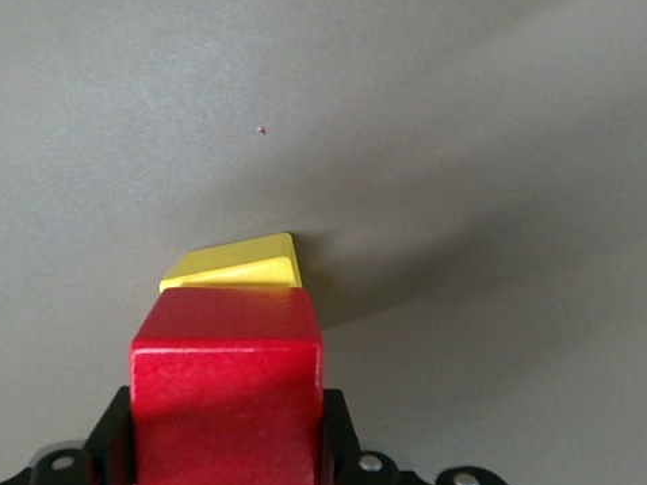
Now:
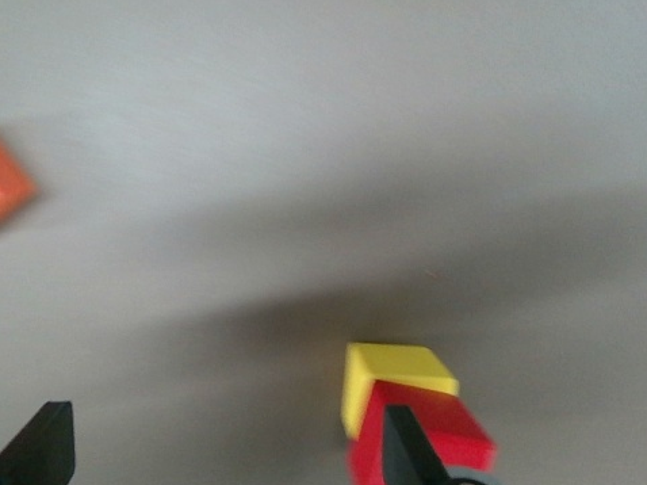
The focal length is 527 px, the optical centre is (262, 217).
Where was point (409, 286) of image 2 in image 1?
[233, 155]
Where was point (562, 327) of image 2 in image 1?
[471, 152]
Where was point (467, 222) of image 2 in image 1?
[284, 42]
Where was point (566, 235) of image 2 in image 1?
[435, 16]
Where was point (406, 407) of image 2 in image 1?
on the gripper
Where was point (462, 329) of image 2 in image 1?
[327, 195]
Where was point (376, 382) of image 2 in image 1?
[172, 293]
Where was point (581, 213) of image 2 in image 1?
out of view
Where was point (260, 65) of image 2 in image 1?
out of view
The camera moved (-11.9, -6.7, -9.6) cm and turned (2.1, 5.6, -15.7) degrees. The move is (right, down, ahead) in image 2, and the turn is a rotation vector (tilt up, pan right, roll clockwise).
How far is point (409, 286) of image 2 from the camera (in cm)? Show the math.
Same point in image 1: (233, 155)
Lens distortion: small
Without the rotation = (233, 155) rotated by (-2.1, -5.6, 15.7) degrees = (197, 161)
Parallax in x = 197 - 409 = -212 px
Pixels from centre = 197 - 262 = -65 px
Depth = (focal length * move right - pixels from centre * move ahead) / parallax = (527 * (-11.9) - (-65) * (-9.6)) / (-212) = (-6271.3 - 624) / (-212) = -6895.3 / (-212) = 32.5 cm
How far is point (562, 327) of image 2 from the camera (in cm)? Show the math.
Same point in image 1: (471, 152)
Lens distortion: small
Without the rotation = (471, 152) rotated by (-2.1, -5.6, 15.7) degrees = (420, 223)
Parallax in x = 420 - 562 = -142 px
Pixels from centre = 420 - 262 = 158 px
Depth = (focal length * move right - pixels from centre * move ahead) / parallax = (527 * (-11.9) - 158 * (-9.6)) / (-142) = (-6271.3 - (-1516.8)) / (-142) = -4754.5 / (-142) = 33.5 cm
